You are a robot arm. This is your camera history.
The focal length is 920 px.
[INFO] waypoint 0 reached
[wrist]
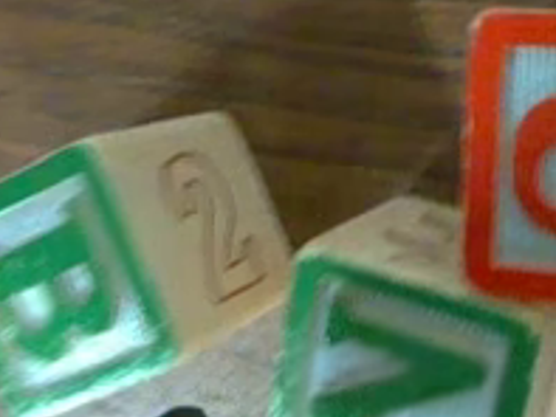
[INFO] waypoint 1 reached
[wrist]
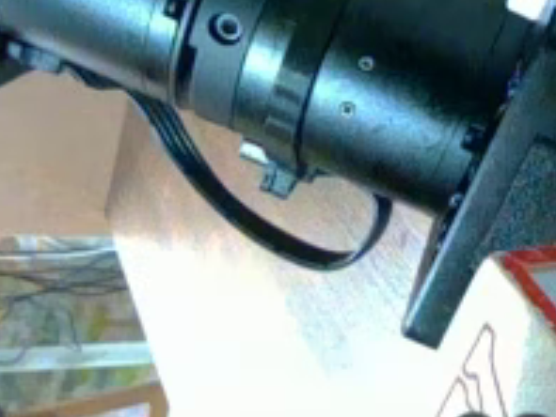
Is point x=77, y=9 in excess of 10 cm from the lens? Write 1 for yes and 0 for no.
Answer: 1
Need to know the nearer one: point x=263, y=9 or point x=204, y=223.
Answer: Point x=263, y=9
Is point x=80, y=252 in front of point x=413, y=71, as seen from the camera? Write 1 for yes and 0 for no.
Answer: 0
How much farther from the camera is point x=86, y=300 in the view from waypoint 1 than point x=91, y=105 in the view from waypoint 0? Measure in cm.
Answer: 216.2 cm
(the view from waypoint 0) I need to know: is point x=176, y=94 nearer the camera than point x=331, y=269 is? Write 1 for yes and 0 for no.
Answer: 0
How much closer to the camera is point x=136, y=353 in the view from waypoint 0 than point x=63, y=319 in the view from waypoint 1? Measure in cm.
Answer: 214.7 cm
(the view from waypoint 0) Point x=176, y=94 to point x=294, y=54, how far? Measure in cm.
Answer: Around 2.1 cm
